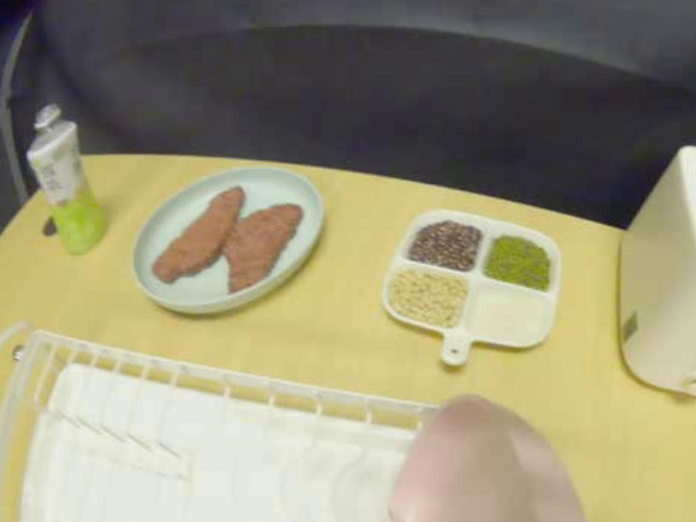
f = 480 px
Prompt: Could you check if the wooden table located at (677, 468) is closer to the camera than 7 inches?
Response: no

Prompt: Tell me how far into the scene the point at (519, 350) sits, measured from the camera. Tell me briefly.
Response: 15.8 inches or so.

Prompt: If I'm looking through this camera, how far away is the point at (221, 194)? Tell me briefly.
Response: Looks like 23.6 inches.

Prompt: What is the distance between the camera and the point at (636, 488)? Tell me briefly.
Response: Close to 11.4 inches.

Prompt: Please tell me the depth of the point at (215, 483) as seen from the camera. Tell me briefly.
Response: Estimated at 13.2 inches.

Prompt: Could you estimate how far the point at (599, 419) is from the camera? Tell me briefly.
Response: Roughly 13.5 inches.

